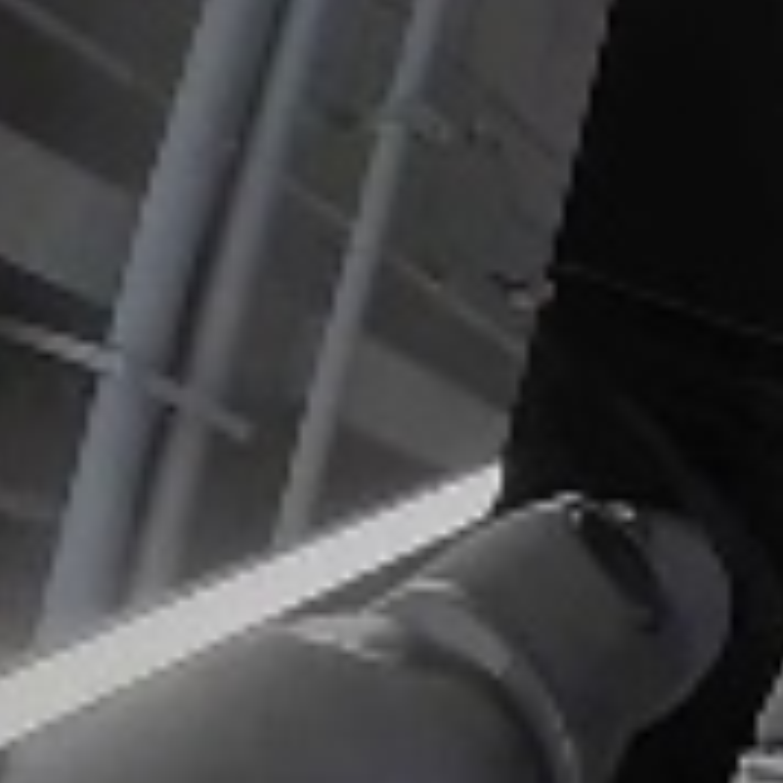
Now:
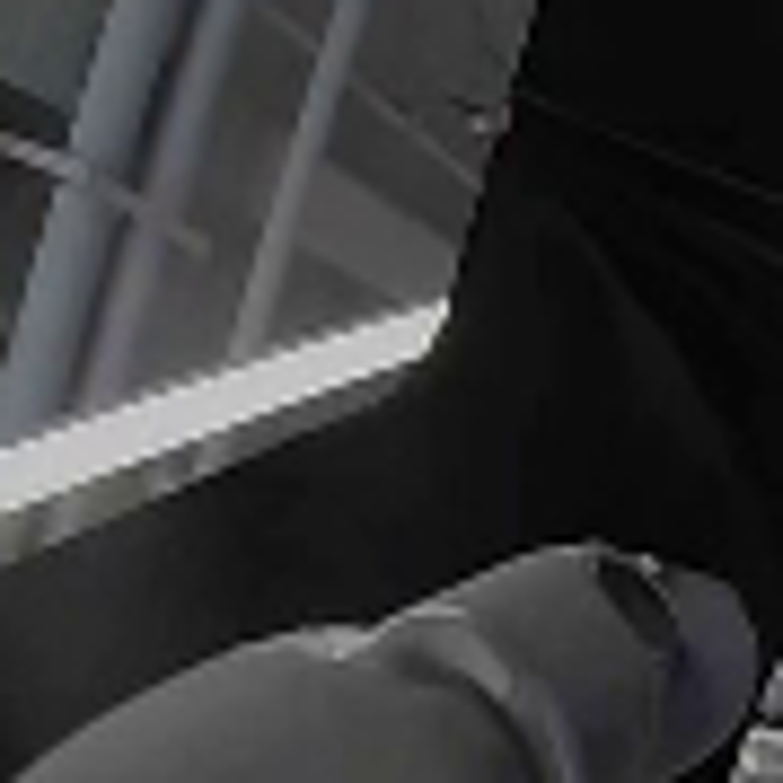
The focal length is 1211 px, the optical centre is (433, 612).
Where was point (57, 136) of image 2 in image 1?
[95, 329]
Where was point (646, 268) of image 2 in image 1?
[694, 432]
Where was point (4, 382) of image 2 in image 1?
[55, 577]
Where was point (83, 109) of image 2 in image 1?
[121, 303]
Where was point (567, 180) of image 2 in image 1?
[609, 348]
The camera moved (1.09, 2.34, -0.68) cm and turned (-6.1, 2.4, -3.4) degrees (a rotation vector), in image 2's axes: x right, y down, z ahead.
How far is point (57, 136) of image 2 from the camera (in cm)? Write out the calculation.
Same point in image 1: (95, 329)
Lens distortion: too large to triangulate
Estimated depth ≈ 256.8 cm
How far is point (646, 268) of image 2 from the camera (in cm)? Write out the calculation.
Same point in image 1: (694, 432)
Lens distortion: too large to triangulate
Estimated depth ≈ 130.3 cm
